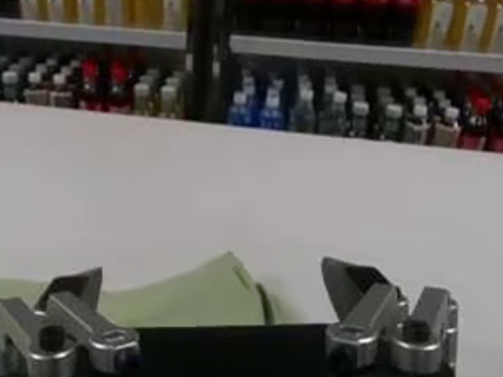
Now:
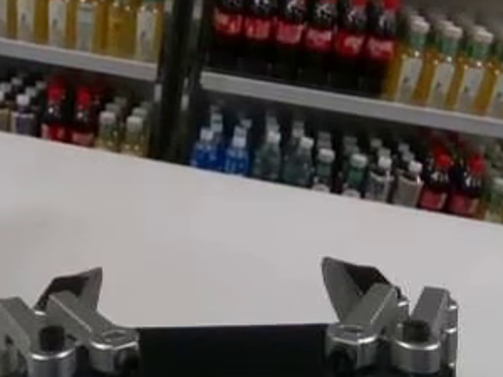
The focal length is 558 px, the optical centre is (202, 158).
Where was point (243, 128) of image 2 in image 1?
[276, 88]
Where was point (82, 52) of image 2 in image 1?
[113, 27]
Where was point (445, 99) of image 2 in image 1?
[479, 41]
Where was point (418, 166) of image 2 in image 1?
[455, 112]
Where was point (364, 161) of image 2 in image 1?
[400, 111]
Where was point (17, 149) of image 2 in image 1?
[63, 122]
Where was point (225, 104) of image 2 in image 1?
[256, 67]
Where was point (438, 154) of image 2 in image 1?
[475, 98]
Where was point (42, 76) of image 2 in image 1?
[76, 55]
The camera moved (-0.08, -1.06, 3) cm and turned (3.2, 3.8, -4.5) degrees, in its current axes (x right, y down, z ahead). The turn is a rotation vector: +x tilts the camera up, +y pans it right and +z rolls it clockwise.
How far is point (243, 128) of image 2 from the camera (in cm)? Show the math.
Match in image 1: (276, 88)
Lens distortion: small
Corrected for the turn = (276, 88) rotated by (-3.2, -3.8, 4.5) degrees = (242, 124)
Disparity in y = 124 - 128 = -4 px, too small to triangulate
Depth by eye ≈ 146.5 cm
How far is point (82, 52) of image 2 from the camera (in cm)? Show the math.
Match in image 1: (113, 27)
Lens distortion: small
Corrected for the turn = (113, 27) rotated by (-3.2, -3.8, 4.5) degrees = (85, 50)
Disparity in x = 85 - 82 = 3 px, too small to triangulate
Depth by eye ≈ 132.9 cm
